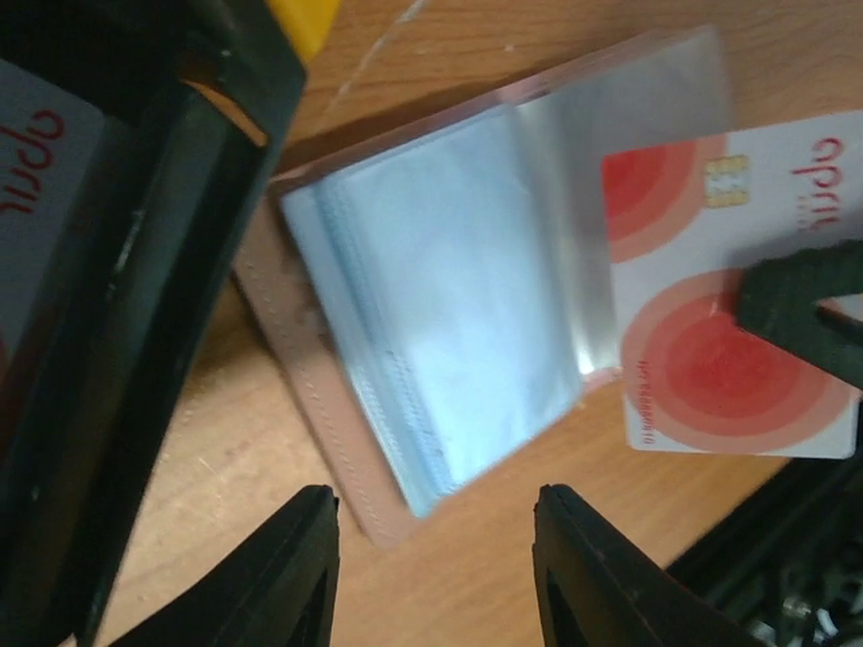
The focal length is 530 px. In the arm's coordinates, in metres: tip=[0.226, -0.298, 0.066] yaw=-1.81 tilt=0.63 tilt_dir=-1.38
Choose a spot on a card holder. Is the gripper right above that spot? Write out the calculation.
Card holder: at (370, 376)
Going straight down, the gripper lands at: (328, 431)
Offset right in the image: about 0.009 m
Offset up in the image: about 0.015 m
Image right, in the arm's axes = (cos(yaw), sin(yaw)) = (cos(-1.81), sin(-1.81)) = (-0.237, -0.972)
Image up, in the arm's axes = (-sin(yaw), cos(yaw)) = (0.972, -0.237)
Move = offset right * image right + offset up * image up = 0.009 * (-0.237, -0.972) + 0.015 * (0.972, -0.237) = (0.012, -0.012) m
Target = tip + move = (0.226, -0.298) + (0.012, -0.012) = (0.238, -0.310) m
Distance to move = sqrt(0.012^2 + (-0.012)^2) = 0.017 m
Lined up (within 0.02 m)? 0.017 < 0.02, so yes
